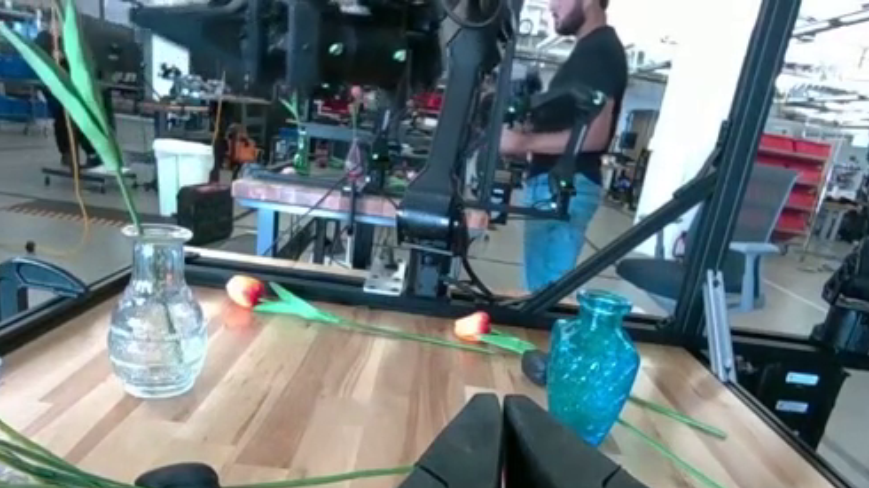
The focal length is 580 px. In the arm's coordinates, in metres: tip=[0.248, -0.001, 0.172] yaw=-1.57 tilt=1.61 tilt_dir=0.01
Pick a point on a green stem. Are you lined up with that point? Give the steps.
Green stem: pixel (265, 487)
Going straight down, the gripper lands: below the image
Offset right in the image ≈ -0.114 m
Offset up in the image ≈ 0.231 m
Image right, in the arm's axes = (cos(yaw), sin(yaw)) = (cos(-1.57), sin(-1.57)) = (0.001, -1.000)
Image up, in the arm's axes = (-sin(yaw), cos(yaw)) = (1.000, 0.001)
Move = offset right × image right + offset up × image up = -0.114 × (0.001, -1.000) + 0.231 × (1.000, 0.001) = (0.231, 0.114) m
Goal = tip + move = (0.248, -0.001) + (0.231, 0.114) = (0.479, 0.113) m
Distance to move = √(0.231² + 0.114²) = 0.258 m
Lined up (within 0.02 m)? 0.258 ≥ 0.02, so no
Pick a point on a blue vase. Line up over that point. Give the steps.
Blue vase: pixel (593, 364)
Going straight down, the gripper lands: below the image
Offset right in the image ≈ 0.111 m
Offset up in the image ≈ 0.320 m
Image right, in the arm's axes = (cos(yaw), sin(yaw)) = (cos(-1.57), sin(-1.57)) = (0.001, -1.000)
Image up, in the arm's axes = (-sin(yaw), cos(yaw)) = (1.000, 0.001)
Move = offset right × image right + offset up × image up = 0.111 × (0.001, -1.000) + 0.320 × (1.000, 0.001) = (0.320, -0.111) m
Goal = tip + move = (0.248, -0.001) + (0.320, -0.111) = (0.568, -0.112) m
Distance to move = √(0.320² + (-0.111)²) = 0.339 m
Lined up already (within 0.02 m)? 0.339 ≥ 0.02, so no
